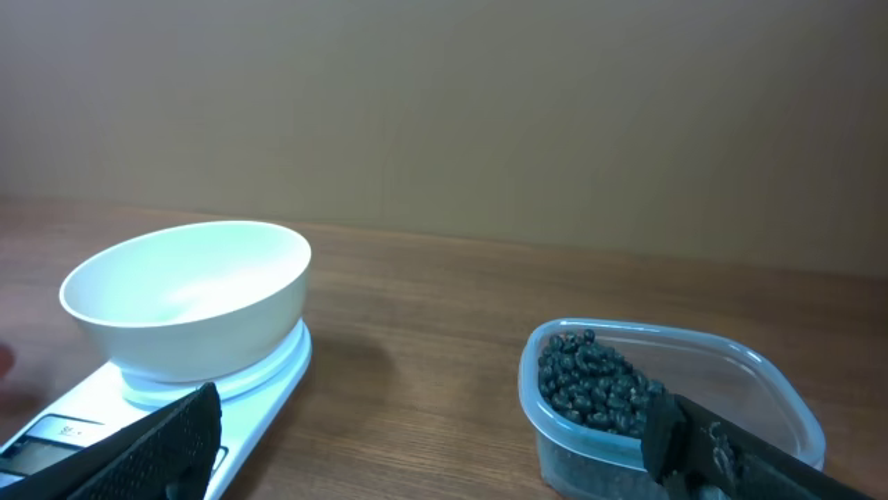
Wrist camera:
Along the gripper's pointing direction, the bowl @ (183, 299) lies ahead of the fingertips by 26.4cm.
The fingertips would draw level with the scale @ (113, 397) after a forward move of 17.1cm.
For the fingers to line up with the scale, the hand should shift 23.3cm left.
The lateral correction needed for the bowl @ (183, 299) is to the left.
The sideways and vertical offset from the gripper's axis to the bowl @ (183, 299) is 22.5cm left and 13.1cm down.
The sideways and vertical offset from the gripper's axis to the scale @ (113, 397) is 23.3cm left and 15.6cm down.
